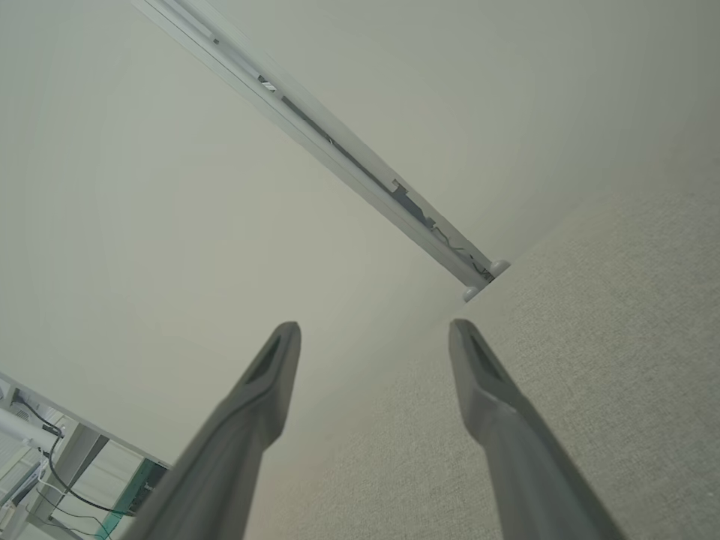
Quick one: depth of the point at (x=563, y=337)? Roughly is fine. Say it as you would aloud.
Twenty-eight centimetres
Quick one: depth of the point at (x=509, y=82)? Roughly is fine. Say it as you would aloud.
Sixty-one centimetres
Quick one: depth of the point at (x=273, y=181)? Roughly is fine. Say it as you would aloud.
Seventy-two centimetres
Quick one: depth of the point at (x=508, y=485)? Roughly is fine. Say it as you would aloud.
Seven centimetres
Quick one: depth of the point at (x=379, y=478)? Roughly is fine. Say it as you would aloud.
Thirty-five centimetres
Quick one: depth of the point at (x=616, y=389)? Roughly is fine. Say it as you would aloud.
Twenty-two centimetres
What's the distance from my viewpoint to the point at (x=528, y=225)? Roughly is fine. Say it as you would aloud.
Seventy-one centimetres
